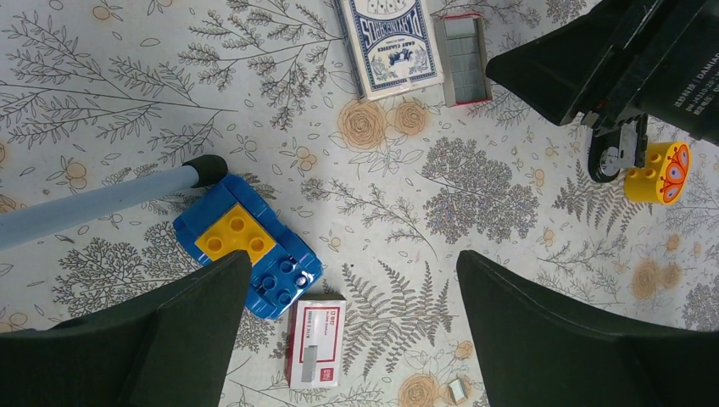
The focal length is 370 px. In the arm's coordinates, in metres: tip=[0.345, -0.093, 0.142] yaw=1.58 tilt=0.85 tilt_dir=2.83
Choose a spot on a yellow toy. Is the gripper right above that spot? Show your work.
Yellow toy: at (654, 181)
Where the gripper would land: (300, 219)
Error right in the picture ≈ 0.334 m
Error up in the picture ≈ 0.028 m
Picture right, in the arm's axes = (cos(yaw), sin(yaw)) = (cos(1.58), sin(1.58)) = (-0.009, 1.000)
Picture up, in the arm's axes = (-sin(yaw), cos(yaw)) = (-1.000, -0.009)
Move = error right × picture right + error up × picture up = 0.334 × (-0.009, 1.000) + 0.028 × (-1.000, -0.009) = (-0.031, 0.334) m
Target = tip + move = (0.345, -0.093) + (-0.031, 0.334) = (0.314, 0.241) m
Distance to move = √((-0.031)² + 0.334²) = 0.335 m
Lined up (within 0.02 m)? 0.335 ≥ 0.02, so no
